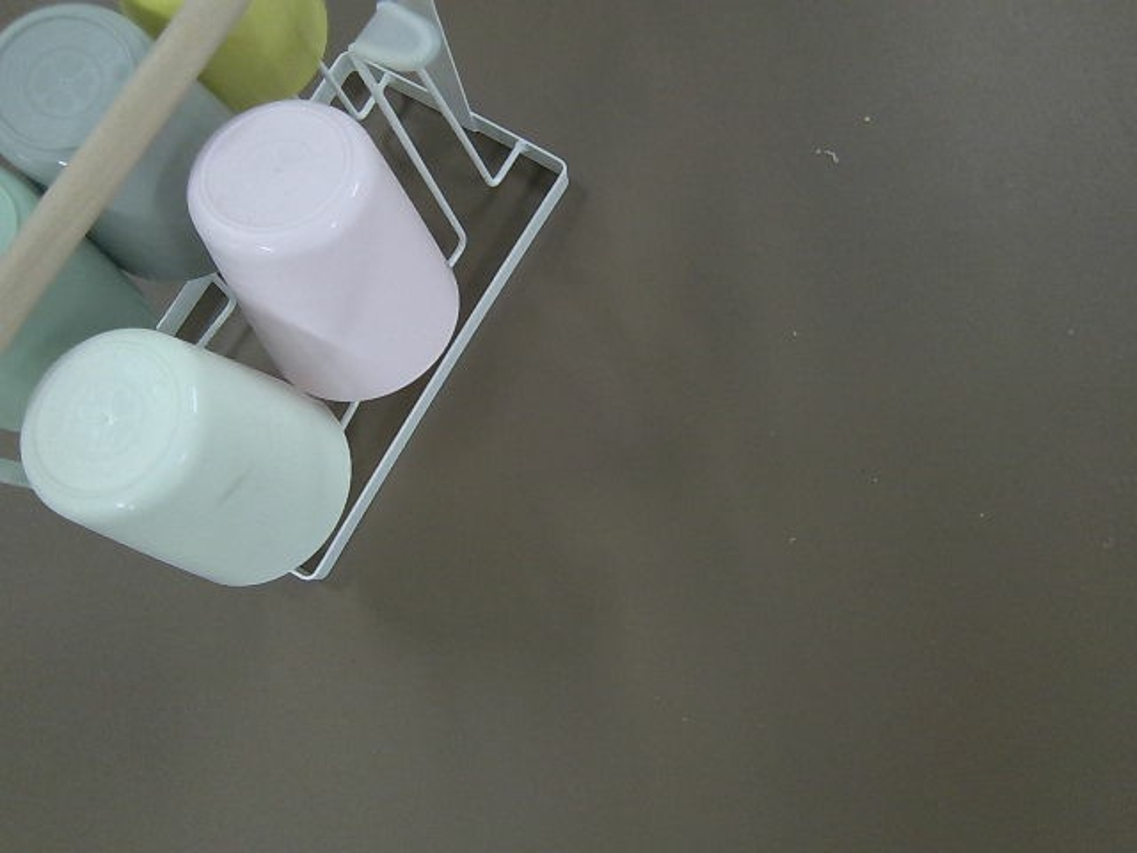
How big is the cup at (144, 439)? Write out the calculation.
Actual size ≈ 10.1 cm
Endpoints: (33, 394), (338, 518)
Apparent size = sqrt((338 - 33)^2 + (518 - 394)^2) = 329 px
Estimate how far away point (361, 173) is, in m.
0.241
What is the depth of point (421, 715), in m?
0.364
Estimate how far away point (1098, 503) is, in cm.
36.5
